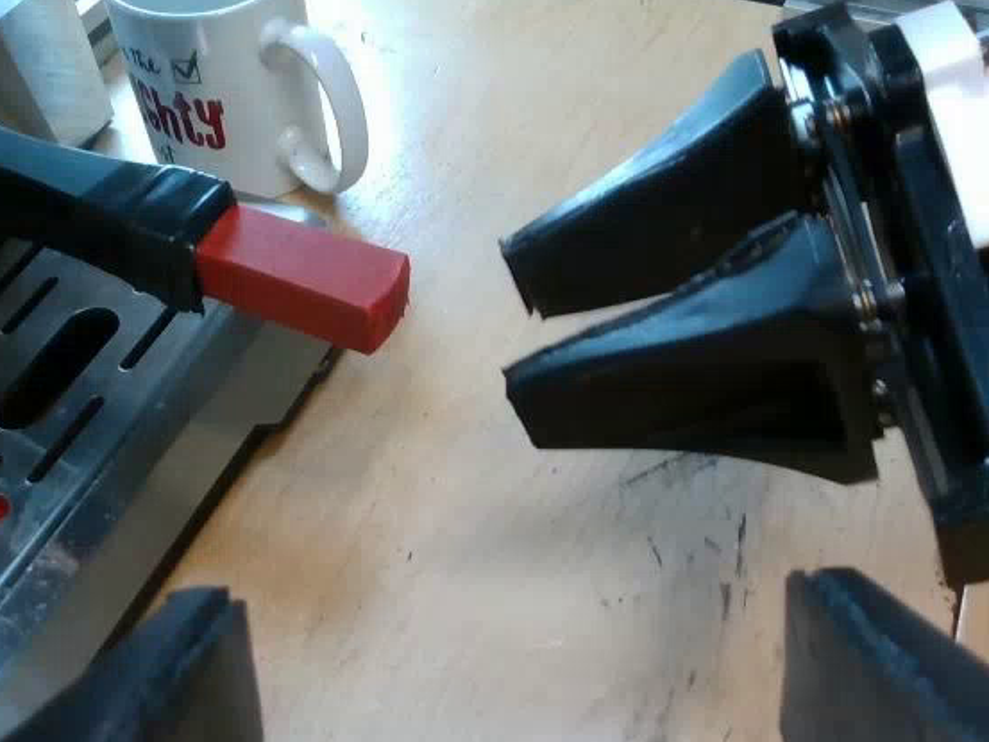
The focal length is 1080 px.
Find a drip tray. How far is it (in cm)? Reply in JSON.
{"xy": [11, 446], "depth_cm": 33.7}
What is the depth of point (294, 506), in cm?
38.9
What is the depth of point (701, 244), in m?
0.249
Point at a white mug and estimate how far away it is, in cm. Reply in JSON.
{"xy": [235, 70], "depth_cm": 44.6}
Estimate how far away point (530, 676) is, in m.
0.346
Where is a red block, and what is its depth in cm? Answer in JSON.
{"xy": [306, 281], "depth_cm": 24.4}
